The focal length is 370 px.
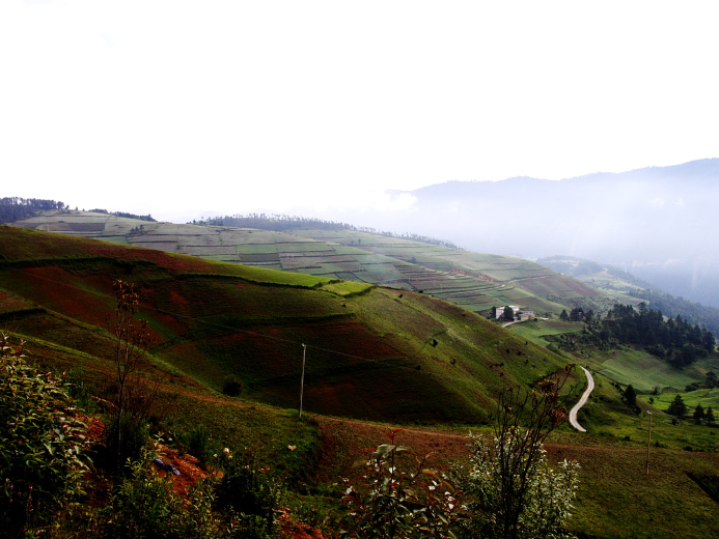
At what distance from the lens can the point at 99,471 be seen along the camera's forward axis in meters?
9.39

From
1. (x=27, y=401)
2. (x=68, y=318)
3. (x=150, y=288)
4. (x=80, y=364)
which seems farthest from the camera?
(x=150, y=288)

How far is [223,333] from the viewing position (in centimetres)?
4758

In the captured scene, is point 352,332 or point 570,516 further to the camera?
point 352,332

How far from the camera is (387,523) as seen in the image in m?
4.71

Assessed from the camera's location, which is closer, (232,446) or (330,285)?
(232,446)

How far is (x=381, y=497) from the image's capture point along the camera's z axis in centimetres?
435

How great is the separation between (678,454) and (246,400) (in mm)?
43579

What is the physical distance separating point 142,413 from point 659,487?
39.7 meters

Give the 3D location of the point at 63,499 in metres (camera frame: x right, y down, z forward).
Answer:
(-4.83, 3.77, 6.11)

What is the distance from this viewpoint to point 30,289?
44481 mm

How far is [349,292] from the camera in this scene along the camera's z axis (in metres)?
70.8

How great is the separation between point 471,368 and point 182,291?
45.6 metres

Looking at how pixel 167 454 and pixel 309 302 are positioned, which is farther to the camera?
pixel 309 302

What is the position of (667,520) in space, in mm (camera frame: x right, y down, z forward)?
(21826, 17849, 26584)

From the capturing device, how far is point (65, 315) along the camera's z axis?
40.2 m

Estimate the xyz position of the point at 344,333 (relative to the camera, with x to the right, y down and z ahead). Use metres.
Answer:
(-2.03, 9.12, 53.07)

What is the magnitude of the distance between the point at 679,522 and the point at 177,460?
3395cm

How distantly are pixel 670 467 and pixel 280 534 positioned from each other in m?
42.1

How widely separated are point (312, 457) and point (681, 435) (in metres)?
62.1

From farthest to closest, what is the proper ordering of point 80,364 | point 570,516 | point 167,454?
point 80,364
point 167,454
point 570,516

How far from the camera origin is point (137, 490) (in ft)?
22.0

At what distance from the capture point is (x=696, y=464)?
119 ft
